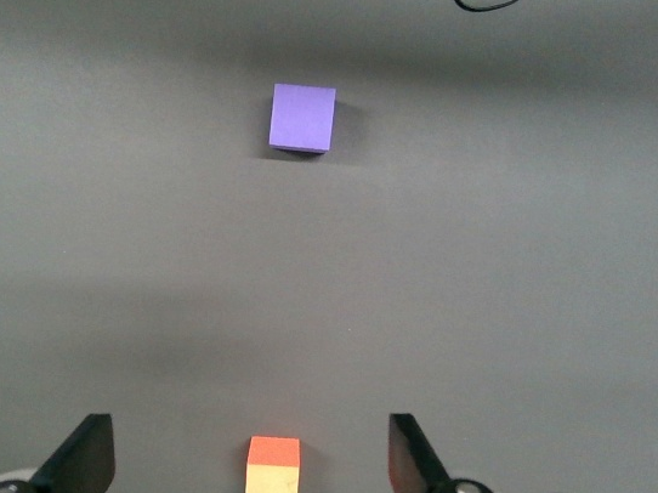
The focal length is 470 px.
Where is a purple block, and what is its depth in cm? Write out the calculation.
Position in the image: (302, 109)
Edges: (299, 150), (305, 87)
Apparent span = √((305 - 299)² + (150 - 87)²) = 63 px
Actual span ≈ 6.1 cm
Depth = focal length × actual span / apparent span = 470 × 6.1 / 63 = 45.5 cm
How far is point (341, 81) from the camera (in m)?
0.516
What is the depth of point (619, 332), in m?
0.548
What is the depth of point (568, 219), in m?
0.529
